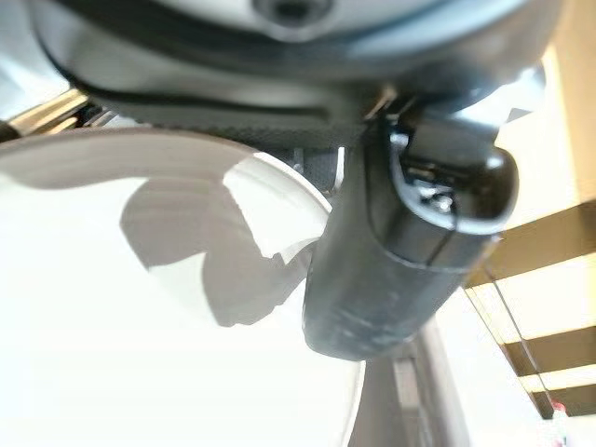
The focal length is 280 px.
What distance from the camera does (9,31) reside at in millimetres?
74

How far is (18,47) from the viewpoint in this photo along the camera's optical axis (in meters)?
0.081

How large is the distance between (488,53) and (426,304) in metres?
0.047

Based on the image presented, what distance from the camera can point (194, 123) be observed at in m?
0.067

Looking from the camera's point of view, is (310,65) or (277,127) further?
(277,127)

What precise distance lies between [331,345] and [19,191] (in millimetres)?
96

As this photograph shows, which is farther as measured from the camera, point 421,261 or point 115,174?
point 115,174

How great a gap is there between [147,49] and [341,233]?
46mm

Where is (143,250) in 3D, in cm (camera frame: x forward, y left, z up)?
(10.8, 6.2, -0.6)

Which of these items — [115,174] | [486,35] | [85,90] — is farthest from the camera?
[115,174]

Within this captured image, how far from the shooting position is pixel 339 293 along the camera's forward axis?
0.068m

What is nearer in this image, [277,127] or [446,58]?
[446,58]

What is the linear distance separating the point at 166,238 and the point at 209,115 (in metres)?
0.067

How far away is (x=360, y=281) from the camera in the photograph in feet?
0.204

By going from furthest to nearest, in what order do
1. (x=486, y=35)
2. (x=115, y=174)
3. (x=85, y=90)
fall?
(x=115, y=174) > (x=85, y=90) > (x=486, y=35)

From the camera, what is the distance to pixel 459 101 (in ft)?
0.164

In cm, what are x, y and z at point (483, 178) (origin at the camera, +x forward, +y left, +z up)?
(5.2, -3.2, 1.0)

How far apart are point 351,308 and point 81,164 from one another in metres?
0.084

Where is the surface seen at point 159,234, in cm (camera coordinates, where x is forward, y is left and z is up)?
(10.9, 5.7, 0.0)

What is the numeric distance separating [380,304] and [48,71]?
134 millimetres

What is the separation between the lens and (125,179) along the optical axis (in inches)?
3.59

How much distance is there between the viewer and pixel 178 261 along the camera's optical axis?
11.5 centimetres

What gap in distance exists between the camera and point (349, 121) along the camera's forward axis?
6.0 cm
